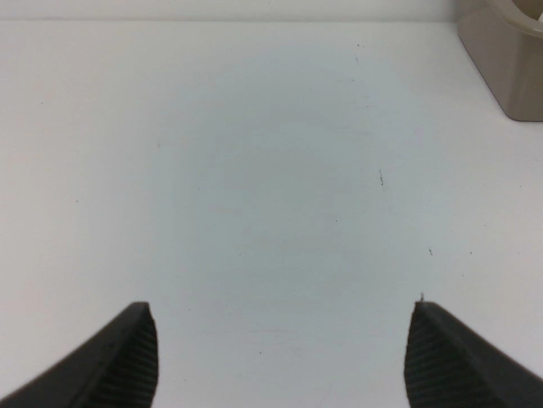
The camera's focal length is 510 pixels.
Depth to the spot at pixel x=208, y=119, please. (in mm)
approximately 412 millimeters
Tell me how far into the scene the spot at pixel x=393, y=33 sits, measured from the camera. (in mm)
approximately 533 millimeters
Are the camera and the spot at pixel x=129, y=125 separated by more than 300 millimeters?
yes
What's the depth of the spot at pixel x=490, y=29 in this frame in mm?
approximately 407 millimeters
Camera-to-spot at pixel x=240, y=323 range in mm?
approximately 272 millimeters
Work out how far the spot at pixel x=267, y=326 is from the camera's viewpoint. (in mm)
approximately 271 millimeters
